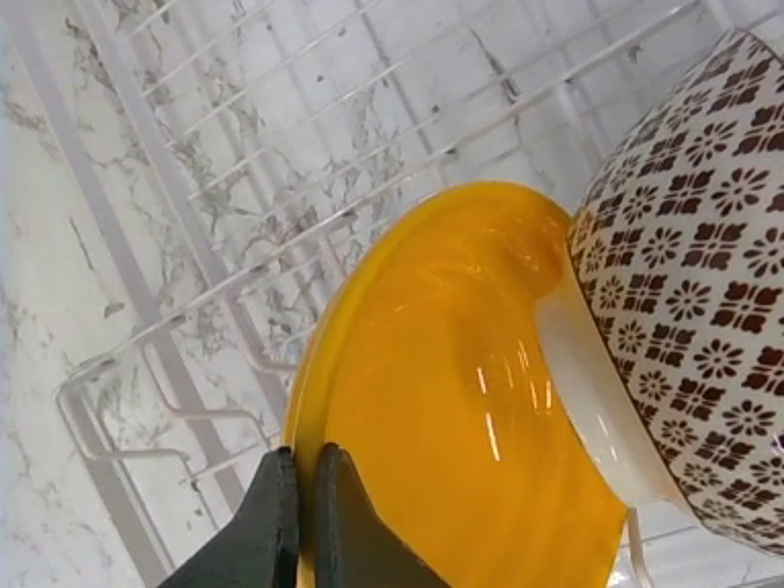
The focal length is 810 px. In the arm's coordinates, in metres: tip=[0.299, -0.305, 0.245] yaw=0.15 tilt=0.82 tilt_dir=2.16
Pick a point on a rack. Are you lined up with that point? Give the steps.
Rack: pixel (297, 54)
Spot straight below the gripper: (372, 429)
Error right in the picture ~ -0.114 m
Error up in the picture ~ 0.128 m
Picture right, in the arm's axes = (cos(yaw), sin(yaw)) = (cos(0.15), sin(0.15)) = (0.989, 0.149)
Picture up, in the arm's axes = (-sin(yaw), cos(yaw)) = (-0.149, 0.989)
Move = error right * picture right + error up * picture up = -0.114 * (0.989, 0.149) + 0.128 * (-0.149, 0.989) = (-0.132, 0.110) m
Target = tip + move = (0.299, -0.305) + (-0.132, 0.110) = (0.167, -0.195) m
Length of the move = sqrt((-0.132)**2 + 0.110**2) = 0.172 m
Lined up (within 0.02 m)? 0.172 >= 0.02, so no
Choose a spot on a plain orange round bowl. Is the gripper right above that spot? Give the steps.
Plain orange round bowl: pixel (424, 378)
Spot straight below the gripper: (372, 429)
Error right in the picture ~ 0.006 m
Error up in the picture ~ 0.009 m
Picture right, in the arm's axes = (cos(yaw), sin(yaw)) = (cos(0.15), sin(0.15)) = (0.989, 0.149)
Picture up, in the arm's axes = (-sin(yaw), cos(yaw)) = (-0.149, 0.989)
Move = error right * picture right + error up * picture up = 0.006 * (0.989, 0.149) + 0.009 * (-0.149, 0.989) = (0.005, 0.010) m
Target = tip + move = (0.299, -0.305) + (0.005, 0.010) = (0.304, -0.295) m
Length of the move = sqrt(0.005**2 + 0.010**2) = 0.011 m
Lined up (within 0.02 m)? 0.011 < 0.02, so yes
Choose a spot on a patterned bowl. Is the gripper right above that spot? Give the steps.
Patterned bowl: pixel (780, 337)
Spot straight below the gripper: (372, 429)
Error right in the picture ~ 0.077 m
Error up in the picture ~ 0.025 m
Picture right, in the arm's axes = (cos(yaw), sin(yaw)) = (cos(0.15), sin(0.15)) = (0.989, 0.149)
Picture up, in the arm's axes = (-sin(yaw), cos(yaw)) = (-0.149, 0.989)
Move = error right * picture right + error up * picture up = 0.077 * (0.989, 0.149) + 0.025 * (-0.149, 0.989) = (0.072, 0.036) m
Target = tip + move = (0.299, -0.305) + (0.072, 0.036) = (0.371, -0.269) m
Length of the move = sqrt(0.072**2 + 0.036**2) = 0.080 m
Lined up (within 0.02 m)? 0.080 >= 0.02, so no
